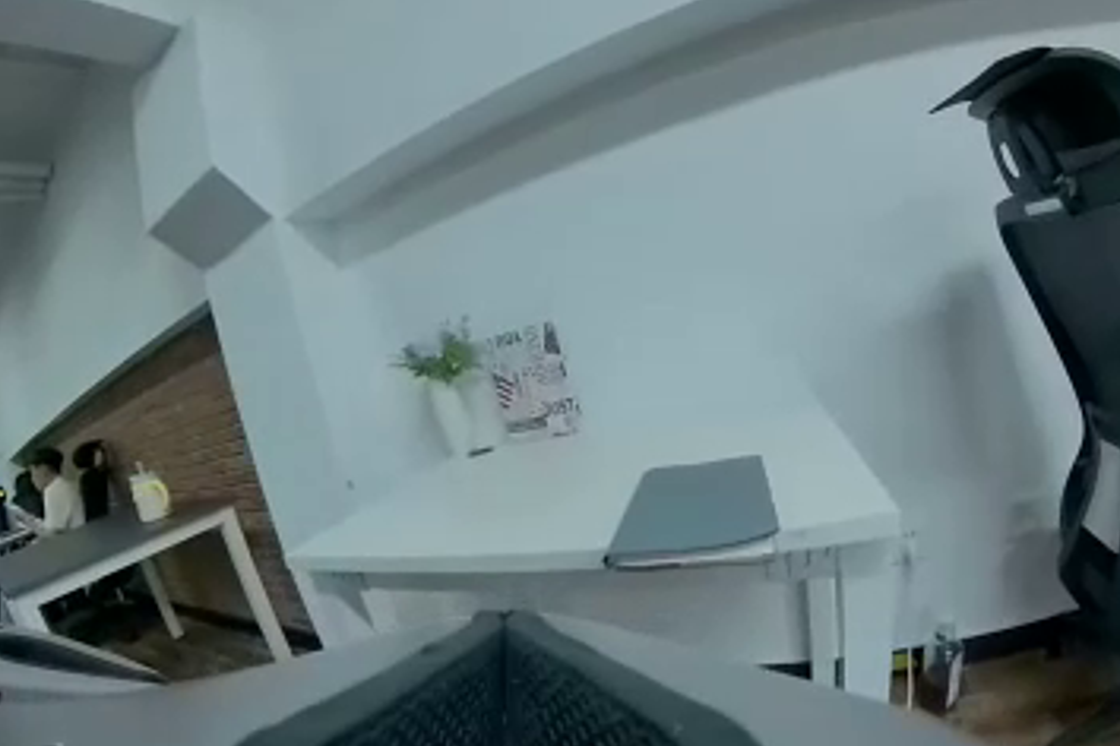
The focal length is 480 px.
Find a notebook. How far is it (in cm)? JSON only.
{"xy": [694, 507], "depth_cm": 47.1}
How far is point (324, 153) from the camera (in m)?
1.082
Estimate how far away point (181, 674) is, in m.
1.722
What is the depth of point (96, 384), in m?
2.097
